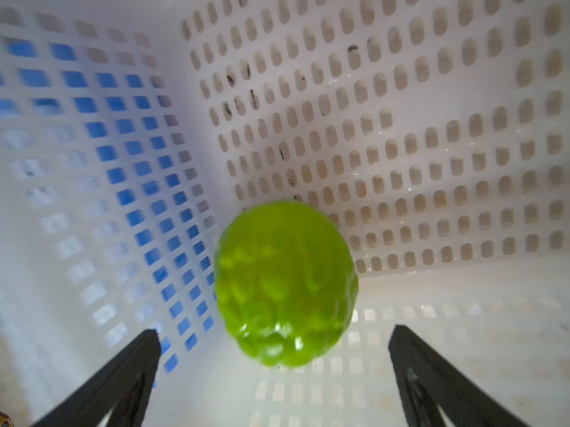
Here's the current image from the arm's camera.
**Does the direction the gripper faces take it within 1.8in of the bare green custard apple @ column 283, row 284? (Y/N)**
Y

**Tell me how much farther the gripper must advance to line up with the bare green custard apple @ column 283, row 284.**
14mm.

